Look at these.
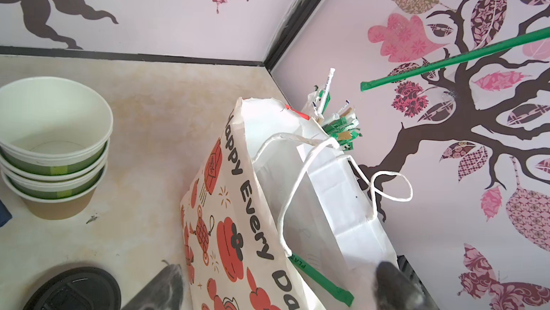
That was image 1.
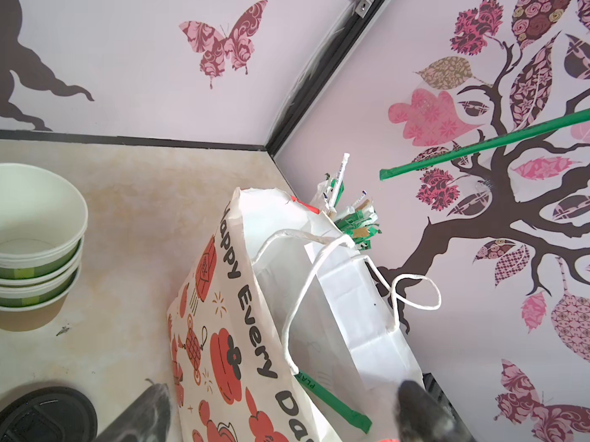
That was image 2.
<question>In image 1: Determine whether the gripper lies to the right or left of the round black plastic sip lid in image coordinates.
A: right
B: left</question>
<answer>A: right</answer>
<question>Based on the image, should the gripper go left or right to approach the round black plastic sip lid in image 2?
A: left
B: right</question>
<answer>A: left</answer>
